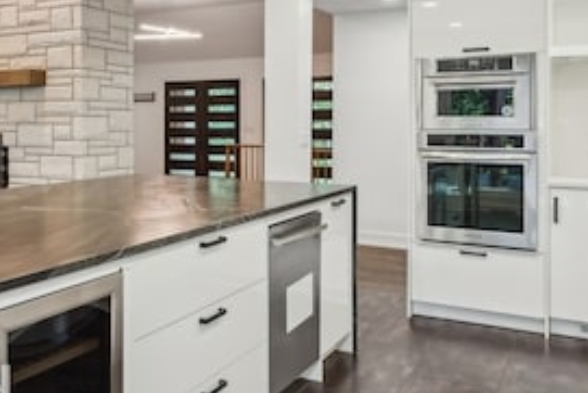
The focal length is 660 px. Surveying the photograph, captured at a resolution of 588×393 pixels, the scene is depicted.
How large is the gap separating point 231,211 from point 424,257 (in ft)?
7.26

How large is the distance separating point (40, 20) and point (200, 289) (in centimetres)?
313

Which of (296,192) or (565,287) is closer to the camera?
(296,192)

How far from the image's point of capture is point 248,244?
2.43 m

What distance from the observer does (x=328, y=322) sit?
3.31 m

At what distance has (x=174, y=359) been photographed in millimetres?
1990

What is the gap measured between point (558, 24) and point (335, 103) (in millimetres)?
2787

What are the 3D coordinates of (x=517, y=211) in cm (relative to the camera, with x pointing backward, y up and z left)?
(-412, -6, -126)

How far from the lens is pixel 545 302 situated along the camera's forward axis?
4131mm

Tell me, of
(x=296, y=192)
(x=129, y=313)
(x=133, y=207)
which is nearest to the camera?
(x=129, y=313)

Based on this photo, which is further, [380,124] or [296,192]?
[380,124]

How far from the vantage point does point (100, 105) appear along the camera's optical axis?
14.7 ft

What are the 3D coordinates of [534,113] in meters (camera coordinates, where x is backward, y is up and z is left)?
(-4.00, 0.49, -1.34)

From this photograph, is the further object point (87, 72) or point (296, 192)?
point (87, 72)

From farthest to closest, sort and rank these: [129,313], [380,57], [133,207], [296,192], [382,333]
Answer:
[380,57], [382,333], [296,192], [133,207], [129,313]

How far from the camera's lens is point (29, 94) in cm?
449

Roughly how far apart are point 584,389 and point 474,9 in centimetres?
210

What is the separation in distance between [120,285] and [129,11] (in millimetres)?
3569

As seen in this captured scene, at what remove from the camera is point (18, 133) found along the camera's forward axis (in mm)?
4558

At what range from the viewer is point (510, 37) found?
13.1 feet

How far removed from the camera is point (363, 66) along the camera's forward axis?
6794mm

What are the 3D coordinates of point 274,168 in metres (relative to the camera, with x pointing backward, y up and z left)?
(-5.43, 0.24, 0.18)

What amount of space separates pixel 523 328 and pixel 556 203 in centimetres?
78
